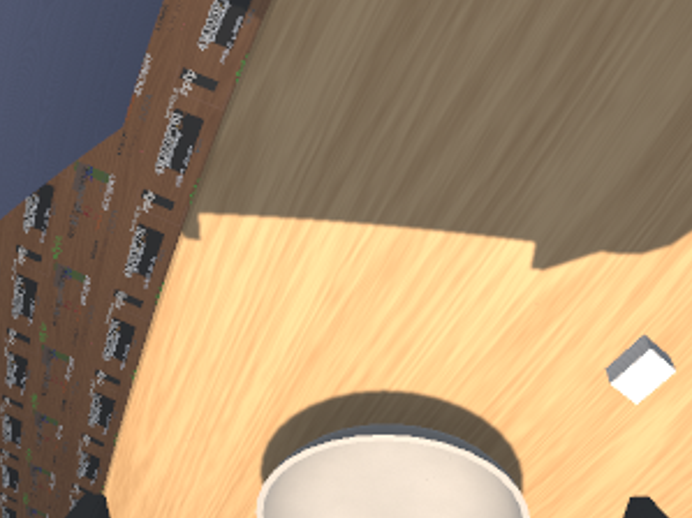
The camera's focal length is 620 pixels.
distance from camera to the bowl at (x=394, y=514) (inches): 10.8
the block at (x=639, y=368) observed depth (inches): 8.4
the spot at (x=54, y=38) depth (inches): 26.8
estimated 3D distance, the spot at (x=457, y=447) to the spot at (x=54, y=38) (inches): 27.8
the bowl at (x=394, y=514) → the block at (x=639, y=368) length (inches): 5.3
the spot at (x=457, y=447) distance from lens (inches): 8.5
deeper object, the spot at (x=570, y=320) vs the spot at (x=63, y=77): spot at (x=63, y=77)
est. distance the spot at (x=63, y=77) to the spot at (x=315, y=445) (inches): 28.7
